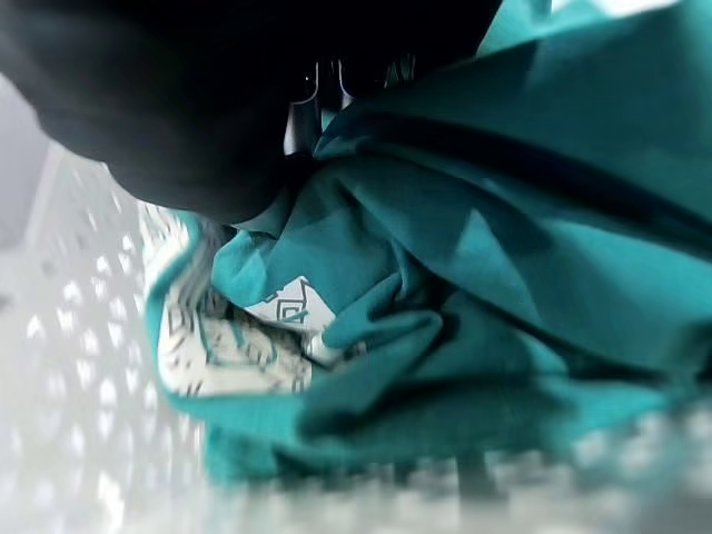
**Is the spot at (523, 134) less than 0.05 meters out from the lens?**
nope

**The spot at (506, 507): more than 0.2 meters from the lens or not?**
nope

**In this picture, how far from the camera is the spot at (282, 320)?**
Relative to the camera, the spot at (282, 320) sits at a depth of 0.113 meters.

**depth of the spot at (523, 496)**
The spot at (523, 496) has a depth from the camera of 0.104 meters.

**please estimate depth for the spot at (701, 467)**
The z-distance from the camera to the spot at (701, 467) is 0.097 meters.

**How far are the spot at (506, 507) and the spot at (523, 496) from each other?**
The vector from the spot at (506, 507) to the spot at (523, 496) has a length of 0.006 meters.

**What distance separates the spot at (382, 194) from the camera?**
Seen from the camera, the spot at (382, 194) lies at a depth of 0.093 meters.

